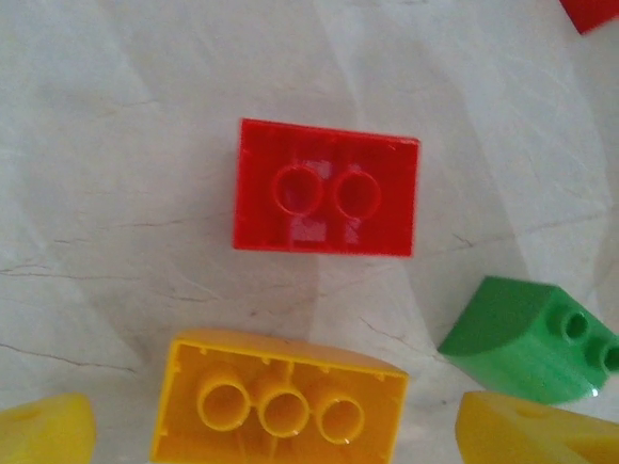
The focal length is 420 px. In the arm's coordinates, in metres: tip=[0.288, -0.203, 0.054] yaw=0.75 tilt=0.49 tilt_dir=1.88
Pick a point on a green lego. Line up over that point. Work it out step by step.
Green lego: pixel (523, 338)
Spot straight below the gripper: (261, 393)
Error right in the image ≈ 0.072 m
Error up in the image ≈ 0.012 m
Image right, in the arm's axes = (cos(yaw), sin(yaw)) = (cos(0.75), sin(0.75)) = (0.732, 0.682)
Image up, in the arm's axes = (-sin(yaw), cos(yaw)) = (-0.682, 0.732)
Move = error right · image right + error up · image up = 0.072 · (0.732, 0.682) + 0.012 · (-0.682, 0.732) = (0.045, 0.058) m
New position = tip + move = (0.288, -0.203) + (0.045, 0.058) = (0.333, -0.145) m
Distance to move = √(0.045² + 0.058²) = 0.073 m
Lined up already (within 0.02 m)? 0.073 ≥ 0.02, so no
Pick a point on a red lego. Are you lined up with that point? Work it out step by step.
Red lego: pixel (326, 191)
Spot straight below the gripper: (261, 393)
Error right in the image ≈ 0.017 m
Error up in the image ≈ 0.052 m
Image right, in the arm's axes = (cos(yaw), sin(yaw)) = (cos(0.75), sin(0.75)) = (0.732, 0.682)
Image up, in the arm's axes = (-sin(yaw), cos(yaw)) = (-0.682, 0.732)
Move = error right · image right + error up · image up = 0.017 · (0.732, 0.682) + 0.052 · (-0.682, 0.732) = (-0.023, 0.050) m
New position = tip + move = (0.288, -0.203) + (-0.023, 0.050) = (0.265, -0.153) m
Distance to move = √((-0.023)² + 0.050²) = 0.055 m
Lined up (within 0.02 m)? 0.055 ≥ 0.02, so no
